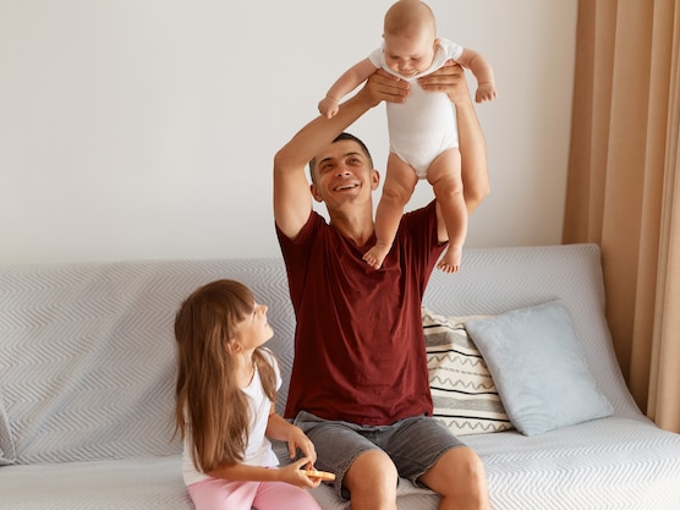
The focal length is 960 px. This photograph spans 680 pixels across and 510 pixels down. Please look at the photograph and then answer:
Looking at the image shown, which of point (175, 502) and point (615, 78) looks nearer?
point (175, 502)

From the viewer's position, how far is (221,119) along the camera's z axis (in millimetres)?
2849

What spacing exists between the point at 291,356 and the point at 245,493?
0.61 metres

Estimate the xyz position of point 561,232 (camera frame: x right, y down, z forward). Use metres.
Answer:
(0.78, -0.08, 3.35)

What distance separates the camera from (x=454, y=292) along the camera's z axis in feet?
9.06

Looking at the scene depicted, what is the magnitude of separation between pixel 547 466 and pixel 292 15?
4.99 ft

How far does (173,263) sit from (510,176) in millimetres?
1254

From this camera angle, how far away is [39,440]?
2.34 m

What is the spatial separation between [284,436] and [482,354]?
0.78 meters

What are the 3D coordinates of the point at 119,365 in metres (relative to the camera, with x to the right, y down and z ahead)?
(-0.57, 0.28, 2.44)

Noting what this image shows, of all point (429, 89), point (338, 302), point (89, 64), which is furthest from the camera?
point (89, 64)

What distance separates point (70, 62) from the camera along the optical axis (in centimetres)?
268

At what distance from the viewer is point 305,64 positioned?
292 centimetres

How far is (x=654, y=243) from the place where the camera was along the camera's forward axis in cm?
281

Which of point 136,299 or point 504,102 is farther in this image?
point 504,102

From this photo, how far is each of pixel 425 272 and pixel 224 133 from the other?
90 cm

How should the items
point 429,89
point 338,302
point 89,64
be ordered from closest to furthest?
point 429,89, point 338,302, point 89,64

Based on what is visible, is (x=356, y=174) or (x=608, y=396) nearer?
(x=356, y=174)

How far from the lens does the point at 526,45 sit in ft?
10.4

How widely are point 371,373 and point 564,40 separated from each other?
160cm

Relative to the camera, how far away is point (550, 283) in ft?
9.45

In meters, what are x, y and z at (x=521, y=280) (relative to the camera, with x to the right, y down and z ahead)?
(0.54, 0.08, 2.85)

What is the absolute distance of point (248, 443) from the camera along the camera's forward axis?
6.54ft
